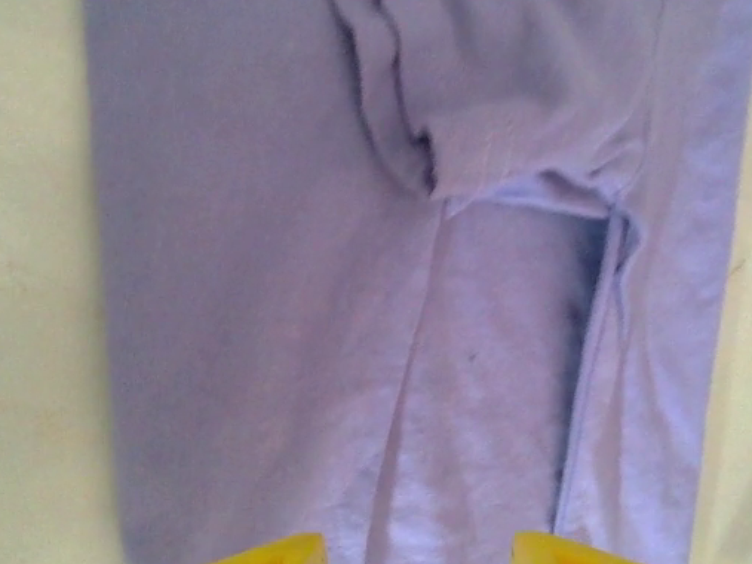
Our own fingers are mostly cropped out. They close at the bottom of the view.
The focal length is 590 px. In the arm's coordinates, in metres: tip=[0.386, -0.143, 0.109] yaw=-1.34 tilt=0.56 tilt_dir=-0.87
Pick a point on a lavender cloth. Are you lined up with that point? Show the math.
Lavender cloth: at (367, 190)
Where the gripper would land: (266, 410)
Offset right in the image ≈ 0.033 m
Offset up in the image ≈ 0.063 m
Image right, in the arm's axes = (cos(yaw), sin(yaw)) = (cos(-1.34), sin(-1.34)) = (0.229, -0.973)
Image up, in the arm's axes = (-sin(yaw), cos(yaw)) = (0.973, 0.229)
Move = offset right · image right + offset up · image up = 0.033 · (0.229, -0.973) + 0.063 · (0.973, 0.229) = (0.069, -0.018) m
Goal = tip + move = (0.386, -0.143) + (0.069, -0.018) = (0.455, -0.161) m
Length of the move = √(0.069² + (-0.018)²) = 0.071 m
Lined up (within 0.02 m)? 0.071 ≥ 0.02, so no
